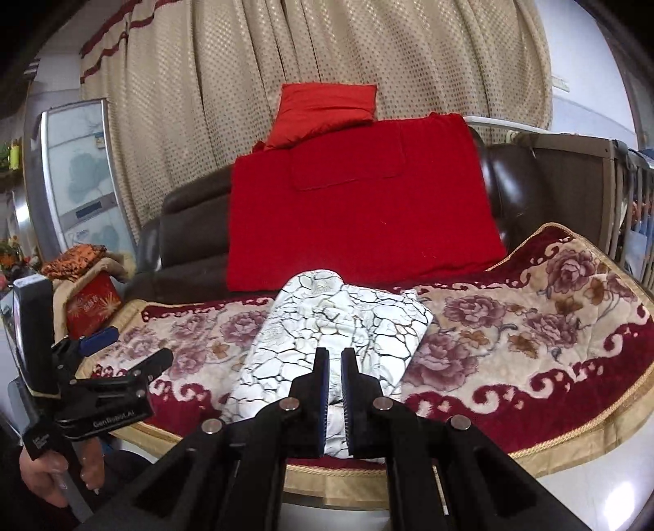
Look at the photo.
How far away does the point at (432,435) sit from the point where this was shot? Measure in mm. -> 63 millimeters
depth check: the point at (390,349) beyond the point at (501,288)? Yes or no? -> no
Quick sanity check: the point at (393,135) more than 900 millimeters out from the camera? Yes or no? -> no
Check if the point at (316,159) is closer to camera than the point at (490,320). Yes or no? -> no
